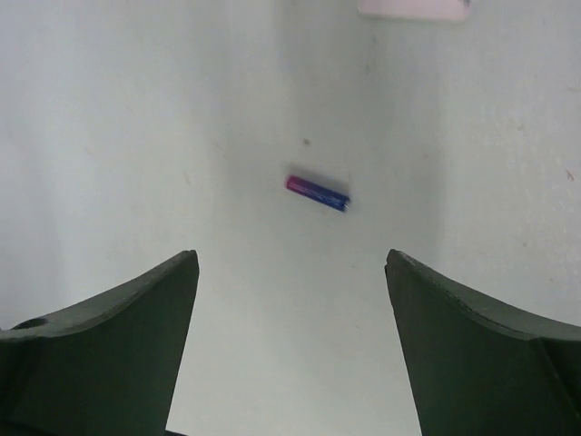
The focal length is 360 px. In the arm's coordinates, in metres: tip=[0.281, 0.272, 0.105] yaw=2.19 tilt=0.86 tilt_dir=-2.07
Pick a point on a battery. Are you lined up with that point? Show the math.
Battery: pixel (328, 197)
Where the gripper would land if lowered vertically: (356, 229)
Gap right in the image ≈ -0.016 m
Gap up in the image ≈ 0.020 m
Image right, in the arm's axes = (cos(yaw), sin(yaw)) = (cos(2.19), sin(2.19)) = (-0.580, 0.814)
Image up, in the arm's axes = (-sin(yaw), cos(yaw)) = (-0.814, -0.580)
Move = gap right · image right + gap up · image up = -0.016 · (-0.580, 0.814) + 0.020 · (-0.814, -0.580) = (-0.007, -0.025) m
Target = tip + move = (0.281, 0.272) + (-0.007, -0.025) = (0.274, 0.247) m
Distance to move = √((-0.007)² + (-0.025)²) = 0.026 m
Lined up (within 0.02 m)? 0.026 ≥ 0.02, so no
